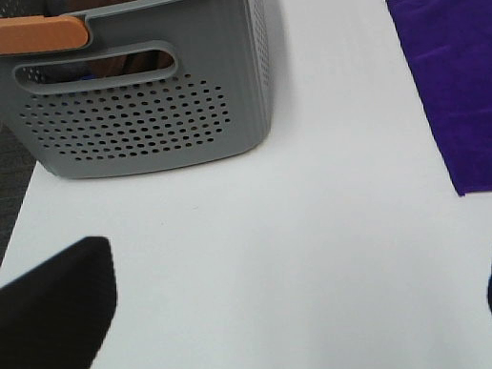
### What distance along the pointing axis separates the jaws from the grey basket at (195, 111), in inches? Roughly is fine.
11 in

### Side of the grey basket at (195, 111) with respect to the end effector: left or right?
left

